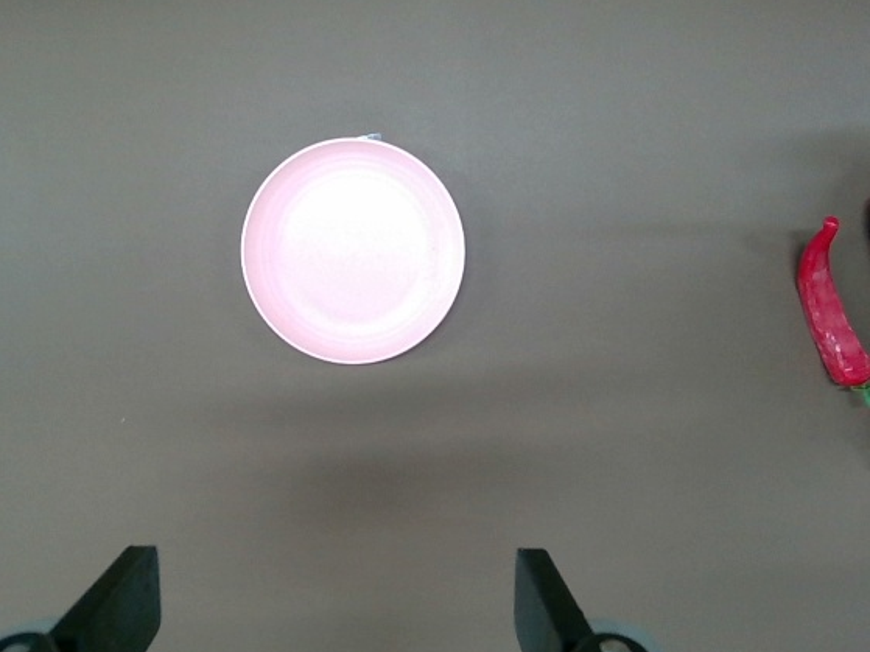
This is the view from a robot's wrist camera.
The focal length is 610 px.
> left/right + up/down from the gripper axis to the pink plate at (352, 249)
left 1.2 centimetres, up 10.4 centimetres
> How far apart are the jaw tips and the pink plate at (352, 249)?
40.5 centimetres
